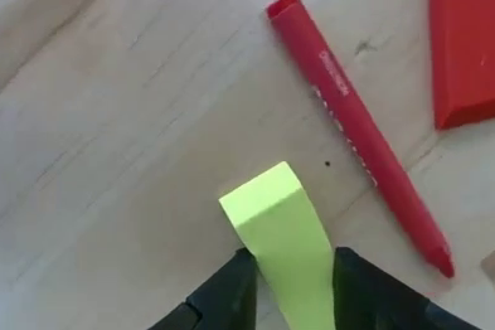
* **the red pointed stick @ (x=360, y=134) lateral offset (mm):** right by 12
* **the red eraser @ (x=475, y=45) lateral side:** right
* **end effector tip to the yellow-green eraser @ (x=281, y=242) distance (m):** 0.02
